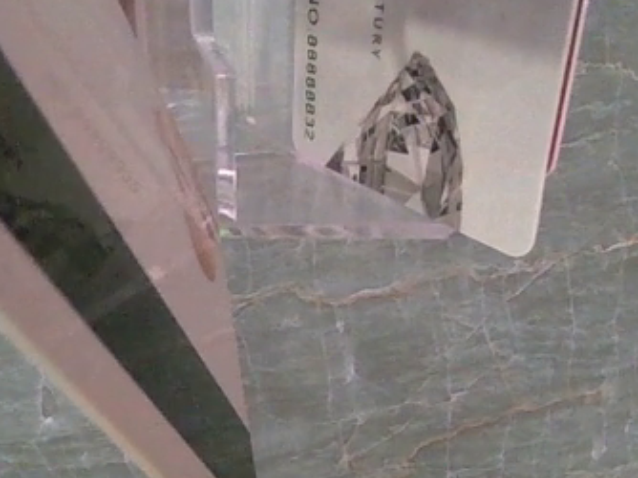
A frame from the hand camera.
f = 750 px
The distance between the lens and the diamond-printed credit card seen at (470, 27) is 10 centimetres.
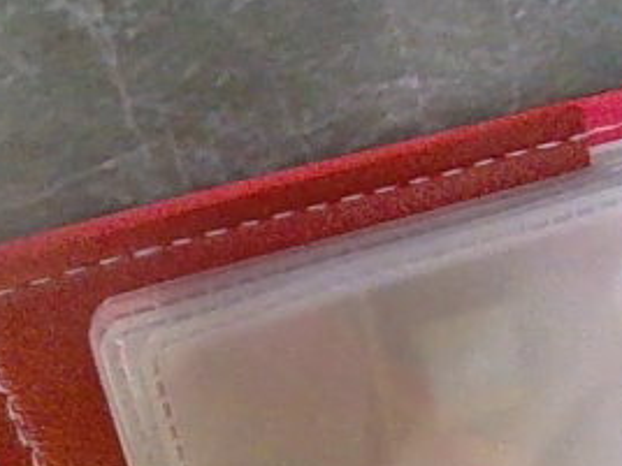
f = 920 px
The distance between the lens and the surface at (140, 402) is 8 centimetres.
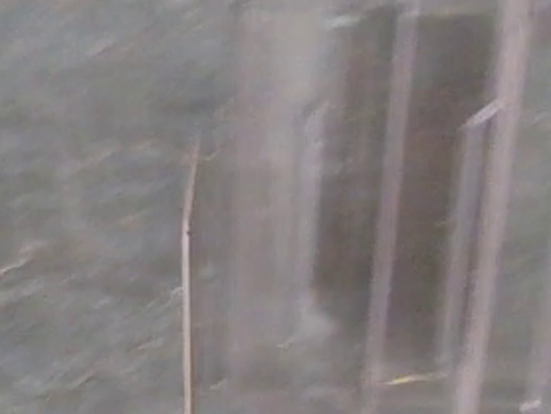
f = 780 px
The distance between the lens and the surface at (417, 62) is 20 centimetres.
